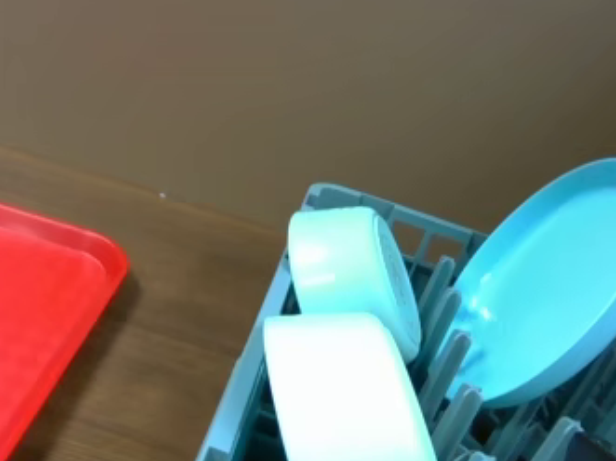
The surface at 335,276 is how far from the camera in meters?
0.327
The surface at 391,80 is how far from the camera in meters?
0.572
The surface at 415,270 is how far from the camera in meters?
0.501
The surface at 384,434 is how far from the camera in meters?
0.202
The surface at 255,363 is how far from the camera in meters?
0.257
